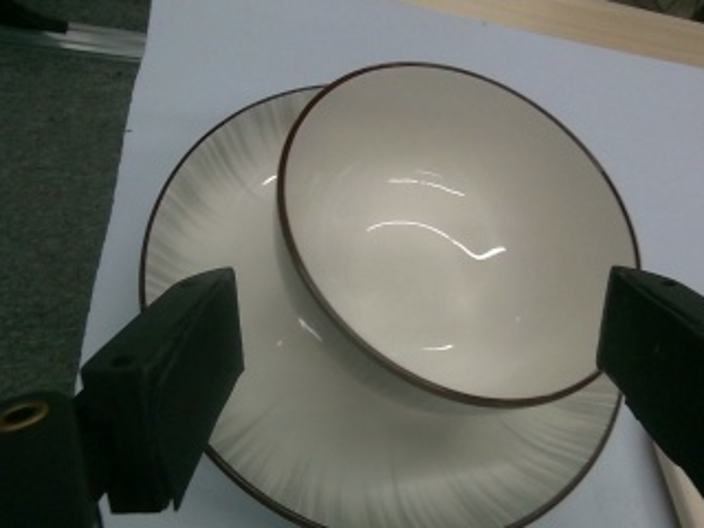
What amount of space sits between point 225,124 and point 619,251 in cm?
14.7

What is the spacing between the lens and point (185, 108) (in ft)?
0.745

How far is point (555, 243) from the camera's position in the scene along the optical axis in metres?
0.173

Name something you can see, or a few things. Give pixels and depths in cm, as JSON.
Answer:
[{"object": "bowl", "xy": [458, 240], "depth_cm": 19.9}]

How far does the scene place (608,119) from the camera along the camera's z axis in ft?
0.969

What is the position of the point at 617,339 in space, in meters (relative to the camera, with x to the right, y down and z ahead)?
(0.051, 0.015, 0.089)

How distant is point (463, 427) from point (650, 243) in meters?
0.162

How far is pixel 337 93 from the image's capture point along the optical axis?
0.483 feet

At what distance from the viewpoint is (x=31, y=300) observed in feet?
2.602

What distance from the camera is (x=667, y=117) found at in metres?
0.313

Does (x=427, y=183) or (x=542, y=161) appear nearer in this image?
(x=542, y=161)

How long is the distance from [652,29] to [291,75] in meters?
0.356

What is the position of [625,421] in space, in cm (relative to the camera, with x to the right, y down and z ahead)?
(11.9, 6.9, 20.1)

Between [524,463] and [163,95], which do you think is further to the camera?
[163,95]

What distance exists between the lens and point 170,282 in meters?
0.160

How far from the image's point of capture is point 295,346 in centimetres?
18.1

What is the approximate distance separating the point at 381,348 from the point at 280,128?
10.0 centimetres

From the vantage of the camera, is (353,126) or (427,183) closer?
(353,126)
